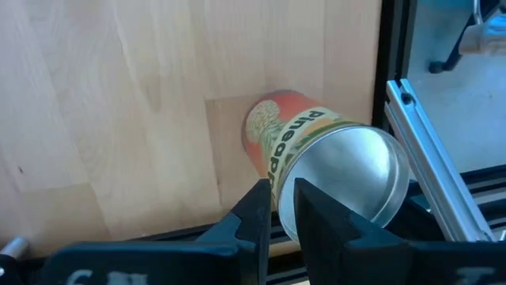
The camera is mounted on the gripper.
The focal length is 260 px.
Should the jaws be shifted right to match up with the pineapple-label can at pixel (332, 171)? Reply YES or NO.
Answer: YES
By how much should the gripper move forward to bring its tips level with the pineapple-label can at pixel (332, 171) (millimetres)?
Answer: 20
